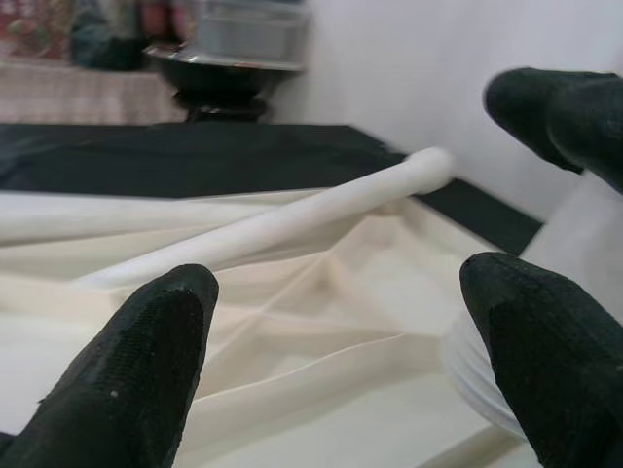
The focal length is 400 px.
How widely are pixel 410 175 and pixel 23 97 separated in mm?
1117

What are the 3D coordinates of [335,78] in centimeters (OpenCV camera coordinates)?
(4.8, -37.3, 93.2)

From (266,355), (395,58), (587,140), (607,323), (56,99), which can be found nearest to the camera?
(607,323)

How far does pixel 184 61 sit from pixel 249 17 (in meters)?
0.19

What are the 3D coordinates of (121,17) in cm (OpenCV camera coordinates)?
(-54.7, -61.6, 109.6)

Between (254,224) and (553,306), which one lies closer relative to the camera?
(553,306)

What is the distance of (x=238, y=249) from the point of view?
1.117ft

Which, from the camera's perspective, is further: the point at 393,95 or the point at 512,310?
the point at 393,95

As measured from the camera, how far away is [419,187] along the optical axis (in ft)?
1.43

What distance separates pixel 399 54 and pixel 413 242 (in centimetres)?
52.8

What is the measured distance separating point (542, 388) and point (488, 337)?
0.059 ft

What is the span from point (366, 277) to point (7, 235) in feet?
0.95

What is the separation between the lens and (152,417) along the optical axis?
6.4 centimetres

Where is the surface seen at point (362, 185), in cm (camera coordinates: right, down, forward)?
(5.1, -5.3, 42.2)

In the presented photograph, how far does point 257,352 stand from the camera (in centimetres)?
25.7

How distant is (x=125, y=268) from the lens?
0.939ft

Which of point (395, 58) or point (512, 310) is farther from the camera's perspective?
point (395, 58)

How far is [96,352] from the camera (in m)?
0.07

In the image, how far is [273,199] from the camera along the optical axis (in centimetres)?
39.5

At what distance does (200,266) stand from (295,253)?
285mm

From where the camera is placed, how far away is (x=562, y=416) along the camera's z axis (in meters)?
0.07

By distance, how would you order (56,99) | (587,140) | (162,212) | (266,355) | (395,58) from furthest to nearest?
1. (56,99)
2. (395,58)
3. (162,212)
4. (266,355)
5. (587,140)

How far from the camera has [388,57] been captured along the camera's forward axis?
0.81 metres
